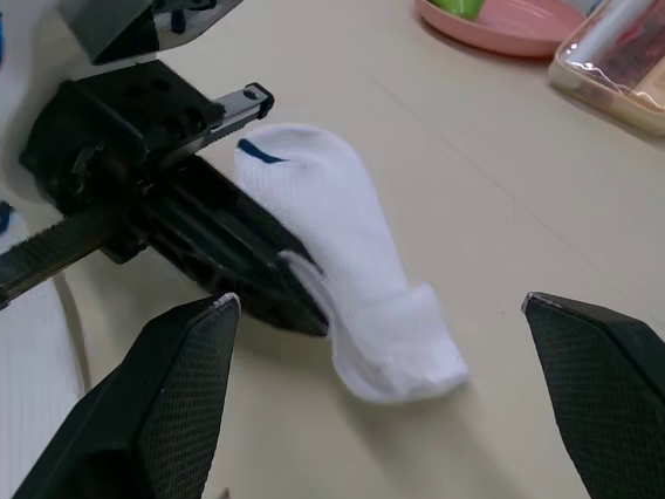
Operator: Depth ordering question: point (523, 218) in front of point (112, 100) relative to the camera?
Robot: no
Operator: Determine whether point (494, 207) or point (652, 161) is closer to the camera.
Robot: point (494, 207)
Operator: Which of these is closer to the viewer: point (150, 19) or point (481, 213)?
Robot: point (150, 19)
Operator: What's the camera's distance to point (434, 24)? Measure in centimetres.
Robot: 46.5
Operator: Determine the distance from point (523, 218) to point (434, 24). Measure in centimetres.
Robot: 28.3
